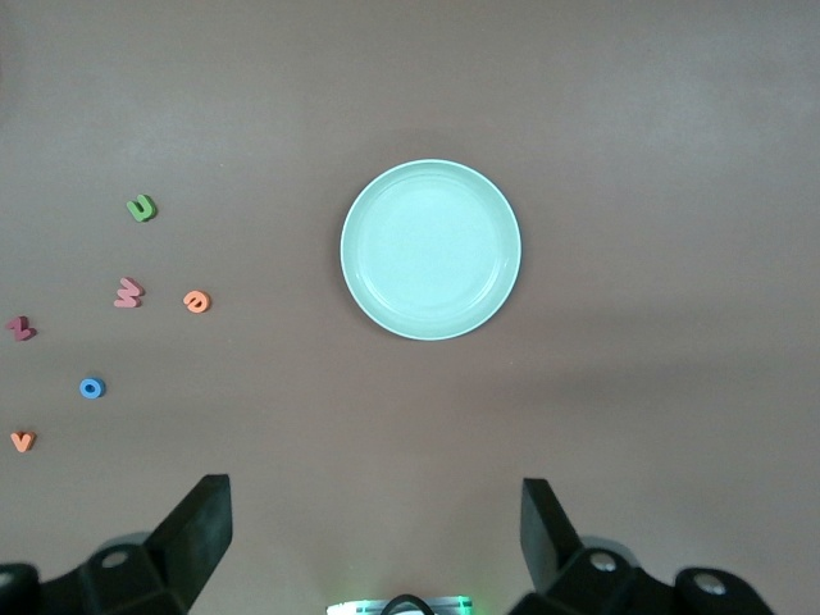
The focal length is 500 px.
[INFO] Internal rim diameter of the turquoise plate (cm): 18.5
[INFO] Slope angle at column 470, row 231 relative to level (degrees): 3
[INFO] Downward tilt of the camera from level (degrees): 78
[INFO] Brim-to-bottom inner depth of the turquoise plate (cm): 1.7
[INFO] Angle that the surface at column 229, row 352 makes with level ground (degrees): 0
